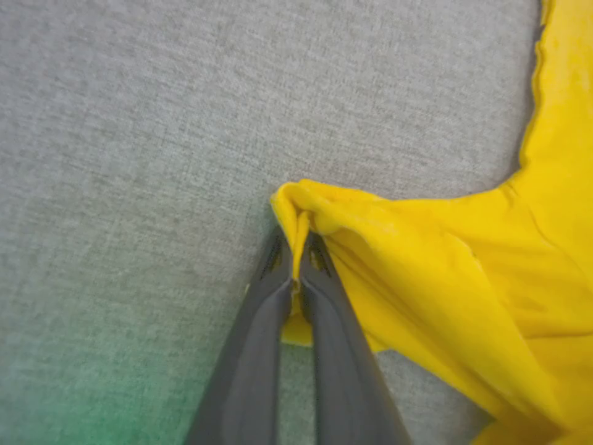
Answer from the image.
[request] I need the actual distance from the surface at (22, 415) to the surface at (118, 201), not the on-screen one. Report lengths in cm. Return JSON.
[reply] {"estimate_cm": 6.1}
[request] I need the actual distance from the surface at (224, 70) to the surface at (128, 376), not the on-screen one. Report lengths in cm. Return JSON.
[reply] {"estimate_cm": 9.1}
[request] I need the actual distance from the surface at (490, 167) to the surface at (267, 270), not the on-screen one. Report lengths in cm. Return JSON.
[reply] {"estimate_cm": 8.7}
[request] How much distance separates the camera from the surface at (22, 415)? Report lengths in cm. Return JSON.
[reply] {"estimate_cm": 7.3}
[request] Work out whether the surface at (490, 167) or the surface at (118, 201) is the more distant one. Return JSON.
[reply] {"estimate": "surface at (490, 167)"}
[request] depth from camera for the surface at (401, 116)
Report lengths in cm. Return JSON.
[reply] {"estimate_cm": 10.1}
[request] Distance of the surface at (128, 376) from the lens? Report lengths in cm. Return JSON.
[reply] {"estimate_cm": 7.9}
